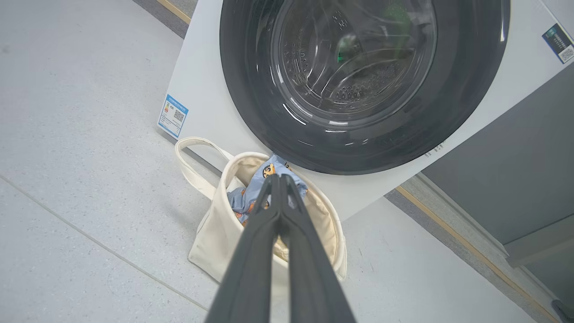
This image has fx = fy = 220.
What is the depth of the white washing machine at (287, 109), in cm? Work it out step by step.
Actual size ≈ 84.4 cm
Edges: (161, 109), (507, 109)
Size in pixels = 507 - 161 = 346 px
Distance from the camera = focal length · actual size / size in pixels = 220 · 84.4 / 346 = 53.7 cm
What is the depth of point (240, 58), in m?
0.473
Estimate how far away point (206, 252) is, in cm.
47.2
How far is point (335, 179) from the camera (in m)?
0.612
